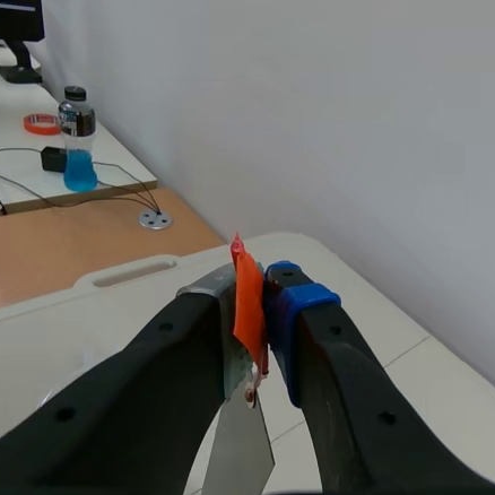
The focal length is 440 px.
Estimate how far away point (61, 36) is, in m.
1.288
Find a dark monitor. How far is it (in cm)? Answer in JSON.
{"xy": [14, 22], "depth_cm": 110.9}
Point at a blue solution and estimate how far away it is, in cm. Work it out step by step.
Location: (79, 175)
Edges: (80, 149), (80, 191)
Apparent span = 191 − 149 = 42 px
Real span ≈ 9.2 cm
Depth = focal length × real span / apparent span = 440 × 9.2 / 42 = 96.4 cm
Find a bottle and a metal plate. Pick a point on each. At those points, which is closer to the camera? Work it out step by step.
Bottle: at (77, 115), depth ≈ 87.8 cm
Metal plate: at (149, 219), depth ≈ 98.1 cm
Compare the depths: 87.8 < 98.1
Closer: bottle
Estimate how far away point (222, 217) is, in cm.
97.3
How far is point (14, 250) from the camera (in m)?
0.807
